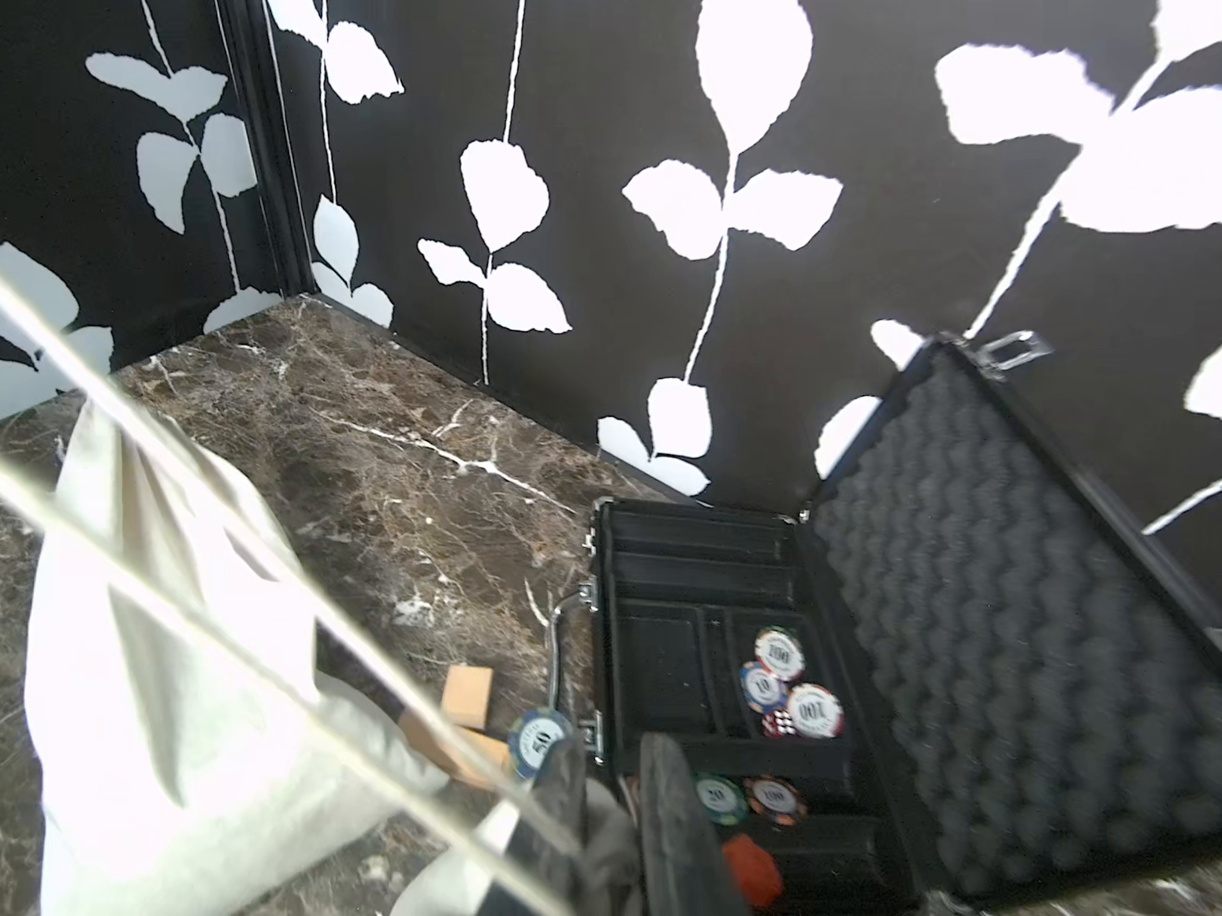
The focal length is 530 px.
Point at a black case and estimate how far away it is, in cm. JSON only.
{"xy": [932, 769], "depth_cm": 35.6}
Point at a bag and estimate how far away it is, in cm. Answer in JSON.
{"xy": [196, 799], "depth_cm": 24.3}
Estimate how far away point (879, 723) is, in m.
0.40
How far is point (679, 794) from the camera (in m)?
0.07
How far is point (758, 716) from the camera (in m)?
0.41
